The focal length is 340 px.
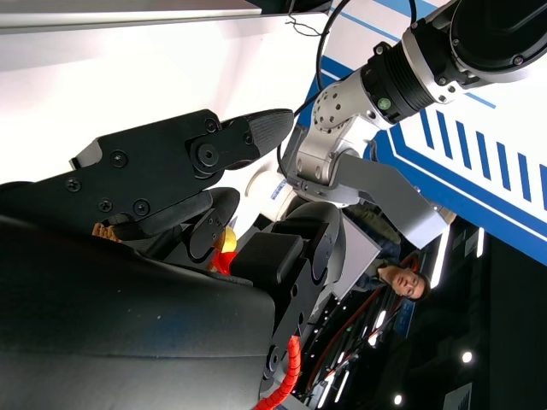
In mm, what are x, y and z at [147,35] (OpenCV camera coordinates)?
(-91, -122, 237)

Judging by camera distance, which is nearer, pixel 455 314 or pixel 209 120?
pixel 209 120

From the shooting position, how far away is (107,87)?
0.769 ft

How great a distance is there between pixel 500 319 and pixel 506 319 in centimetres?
8.0

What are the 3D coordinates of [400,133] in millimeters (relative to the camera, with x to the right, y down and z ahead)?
(432, -257, 1167)

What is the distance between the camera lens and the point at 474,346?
371.9cm

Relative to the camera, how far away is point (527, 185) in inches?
41.08

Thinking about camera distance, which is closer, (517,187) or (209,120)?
(209,120)

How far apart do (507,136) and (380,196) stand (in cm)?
97.3

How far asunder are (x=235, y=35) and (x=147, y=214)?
310 millimetres

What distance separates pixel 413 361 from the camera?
4389mm

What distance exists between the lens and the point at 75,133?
23.3 centimetres

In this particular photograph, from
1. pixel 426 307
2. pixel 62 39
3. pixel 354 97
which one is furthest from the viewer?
pixel 426 307

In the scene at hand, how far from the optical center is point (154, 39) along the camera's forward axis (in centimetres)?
24.5

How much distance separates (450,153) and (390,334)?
4521 millimetres

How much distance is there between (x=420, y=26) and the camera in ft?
0.871

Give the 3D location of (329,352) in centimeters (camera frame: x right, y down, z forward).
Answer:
(84.4, 229.0, 530.4)

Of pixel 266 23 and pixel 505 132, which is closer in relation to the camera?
pixel 266 23

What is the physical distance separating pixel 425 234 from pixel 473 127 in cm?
96.7

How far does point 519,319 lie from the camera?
3.456 m

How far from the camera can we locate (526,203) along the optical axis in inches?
42.16

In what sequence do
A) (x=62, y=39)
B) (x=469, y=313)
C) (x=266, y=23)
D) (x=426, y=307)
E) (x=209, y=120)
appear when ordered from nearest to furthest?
(x=209, y=120)
(x=62, y=39)
(x=266, y=23)
(x=469, y=313)
(x=426, y=307)

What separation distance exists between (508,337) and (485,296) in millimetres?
694
